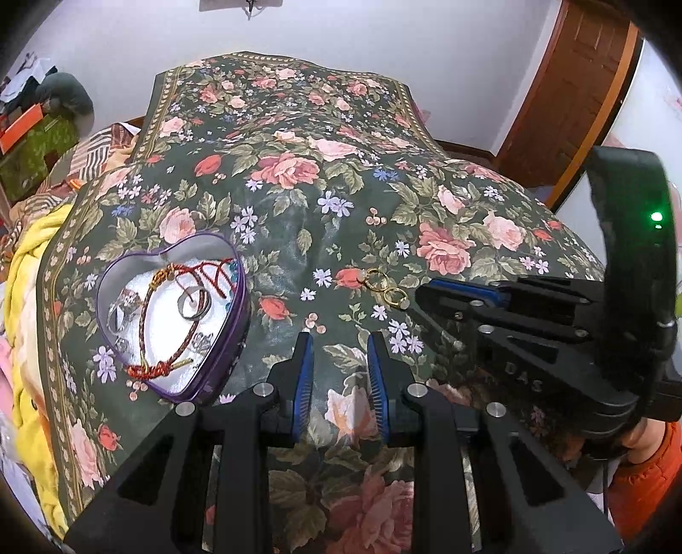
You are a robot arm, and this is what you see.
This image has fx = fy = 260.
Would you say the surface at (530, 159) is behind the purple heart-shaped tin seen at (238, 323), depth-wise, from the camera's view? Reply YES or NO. YES
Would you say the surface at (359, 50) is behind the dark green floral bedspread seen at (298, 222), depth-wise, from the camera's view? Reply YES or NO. YES
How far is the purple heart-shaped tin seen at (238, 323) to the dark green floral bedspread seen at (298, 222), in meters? 0.095 meters
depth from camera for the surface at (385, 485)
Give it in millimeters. 108 millimeters
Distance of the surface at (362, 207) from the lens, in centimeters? 21.3 centimeters
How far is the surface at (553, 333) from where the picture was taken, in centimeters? 8.5 centimeters
